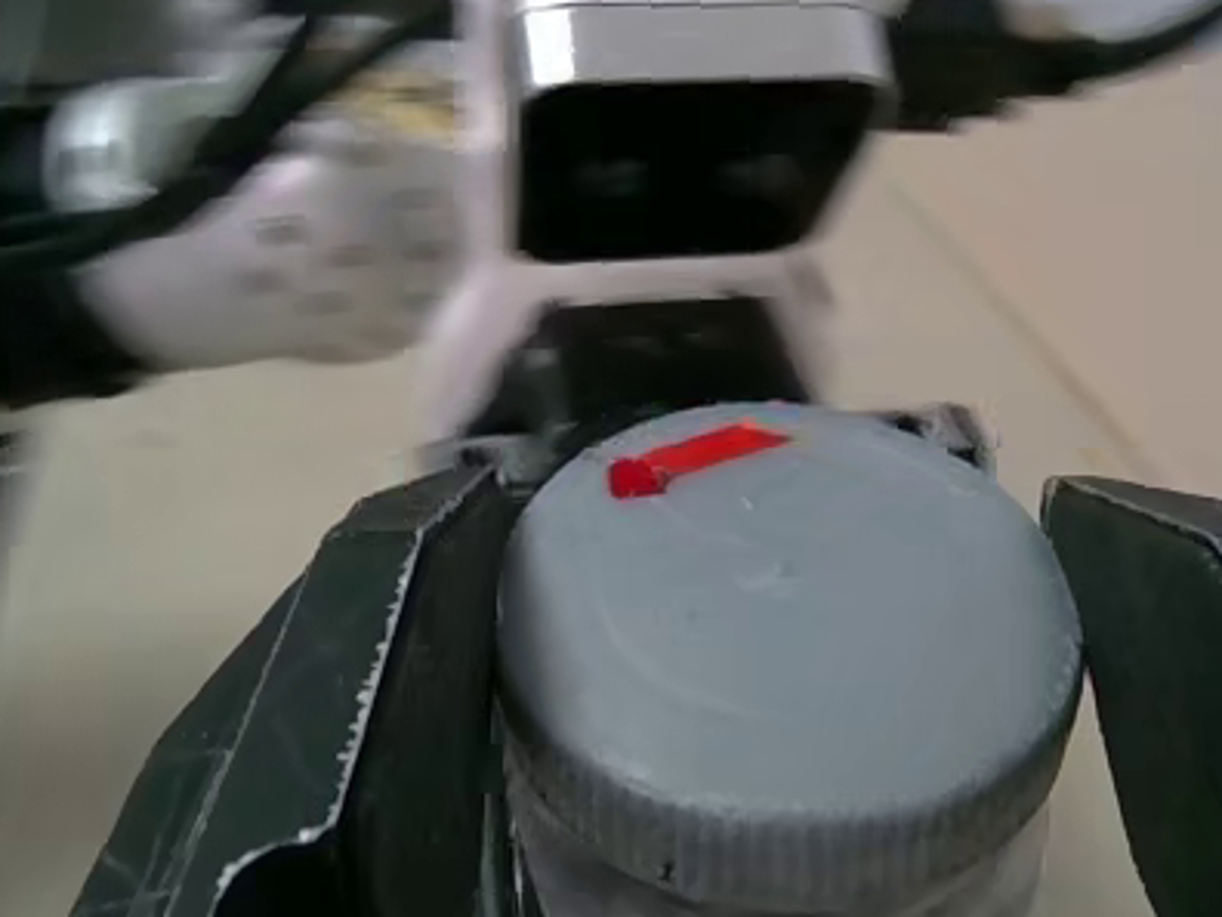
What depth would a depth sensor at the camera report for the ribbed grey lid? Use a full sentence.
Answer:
Seen from the camera, the ribbed grey lid lies at a depth of 3.5 inches.
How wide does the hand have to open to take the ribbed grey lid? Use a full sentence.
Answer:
A gripper closing on the ribbed grey lid needs an opening of about 1.7 inches.
